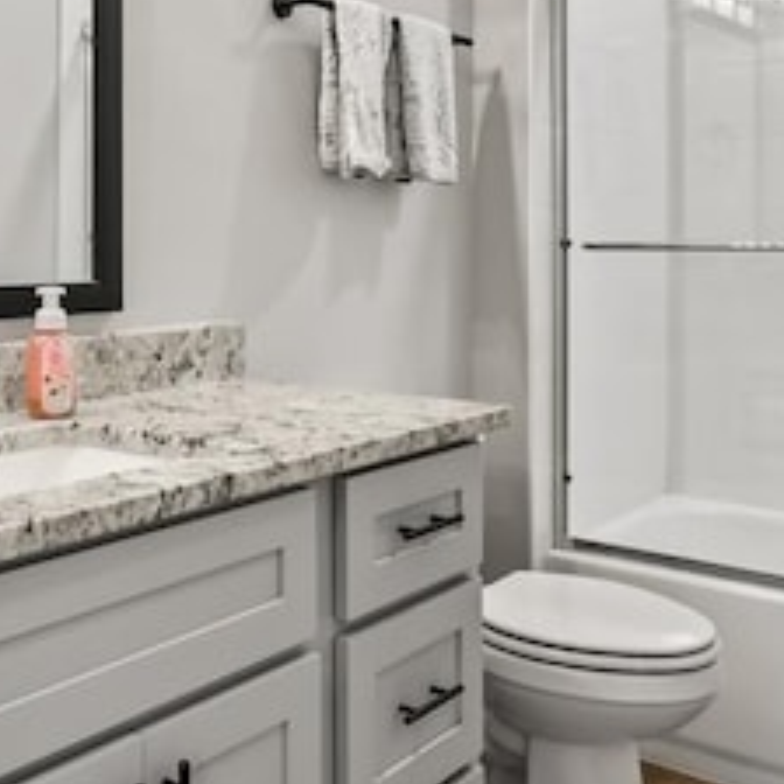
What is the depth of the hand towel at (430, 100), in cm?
223.8
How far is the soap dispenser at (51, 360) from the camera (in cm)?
157.0
